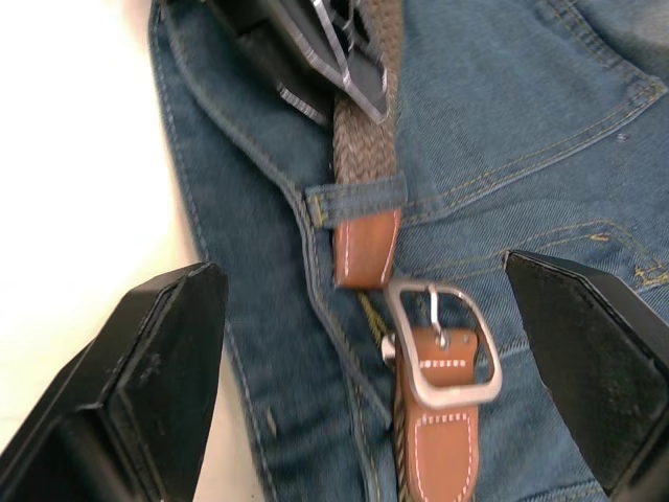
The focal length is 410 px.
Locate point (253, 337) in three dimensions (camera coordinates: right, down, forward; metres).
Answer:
(-0.027, 0.030, 0.138)

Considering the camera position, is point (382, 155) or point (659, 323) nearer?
point (659, 323)

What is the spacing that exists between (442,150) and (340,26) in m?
0.083

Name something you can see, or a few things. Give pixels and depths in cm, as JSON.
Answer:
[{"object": "silver rectangular buckle", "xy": [441, 344], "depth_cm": 12.9}, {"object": "dark-brown braided belt", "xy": [366, 124], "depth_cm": 14.9}]

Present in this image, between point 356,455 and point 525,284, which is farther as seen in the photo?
point 356,455

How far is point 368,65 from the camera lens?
0.459 feet

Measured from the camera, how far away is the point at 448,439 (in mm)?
123

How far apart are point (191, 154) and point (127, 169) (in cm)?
2.7

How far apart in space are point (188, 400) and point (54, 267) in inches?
3.98

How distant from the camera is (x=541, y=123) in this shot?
0.717 ft

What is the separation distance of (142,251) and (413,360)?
0.103 m

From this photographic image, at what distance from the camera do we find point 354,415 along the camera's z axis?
132mm

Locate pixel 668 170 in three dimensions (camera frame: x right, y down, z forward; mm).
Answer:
(183, -41, 221)

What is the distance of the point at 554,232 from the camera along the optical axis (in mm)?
191

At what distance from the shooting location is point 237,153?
0.517ft

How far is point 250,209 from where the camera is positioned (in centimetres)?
15.3

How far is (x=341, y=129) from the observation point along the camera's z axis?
14.6 cm

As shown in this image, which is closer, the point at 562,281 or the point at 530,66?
the point at 562,281
